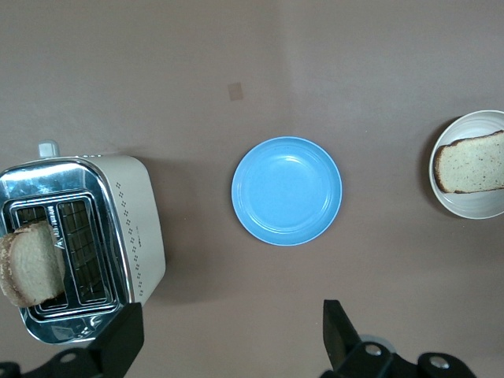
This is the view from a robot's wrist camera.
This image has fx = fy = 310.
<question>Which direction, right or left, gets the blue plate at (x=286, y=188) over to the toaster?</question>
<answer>Left</answer>
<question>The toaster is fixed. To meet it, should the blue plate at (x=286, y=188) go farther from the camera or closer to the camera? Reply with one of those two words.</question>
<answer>Closer</answer>
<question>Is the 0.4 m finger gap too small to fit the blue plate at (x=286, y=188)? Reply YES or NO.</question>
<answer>NO</answer>
